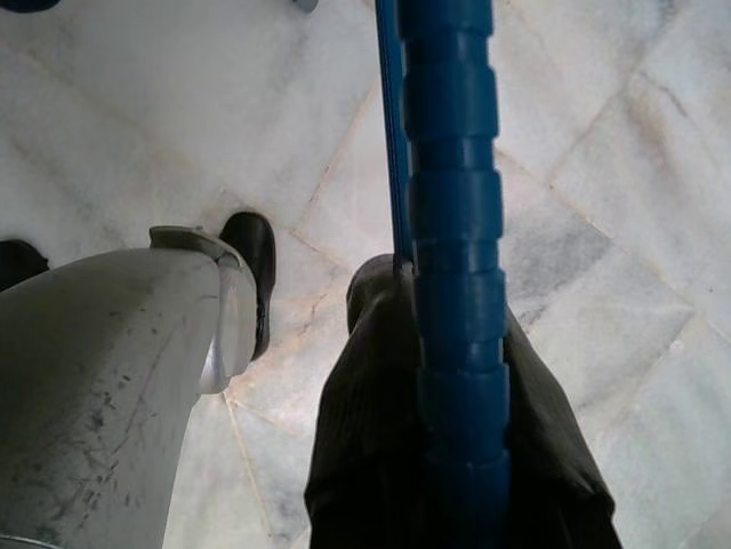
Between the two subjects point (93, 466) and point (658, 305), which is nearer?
point (93, 466)

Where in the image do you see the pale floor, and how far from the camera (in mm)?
(150,125), 576 mm

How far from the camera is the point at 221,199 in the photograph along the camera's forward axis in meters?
0.595

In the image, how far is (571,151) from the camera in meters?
0.648

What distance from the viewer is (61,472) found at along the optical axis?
3.82 inches

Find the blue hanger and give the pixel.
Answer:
(451, 275)

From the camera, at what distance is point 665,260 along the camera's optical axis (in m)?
0.693

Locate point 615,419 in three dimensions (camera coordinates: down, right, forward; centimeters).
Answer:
(23.5, 38.5, 72.0)

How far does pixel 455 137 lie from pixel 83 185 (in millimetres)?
640

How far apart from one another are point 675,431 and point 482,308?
0.867 metres

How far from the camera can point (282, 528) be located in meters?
0.658

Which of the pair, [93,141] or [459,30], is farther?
[93,141]

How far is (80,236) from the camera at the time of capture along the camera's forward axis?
582 millimetres

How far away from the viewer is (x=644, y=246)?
684 mm

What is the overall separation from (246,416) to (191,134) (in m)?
0.379

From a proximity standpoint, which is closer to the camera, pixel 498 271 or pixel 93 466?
pixel 498 271

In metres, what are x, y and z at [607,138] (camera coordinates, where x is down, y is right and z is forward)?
(-0.182, 0.338, 0.653)

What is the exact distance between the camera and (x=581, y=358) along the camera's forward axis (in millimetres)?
696

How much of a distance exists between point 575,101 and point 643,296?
307 millimetres
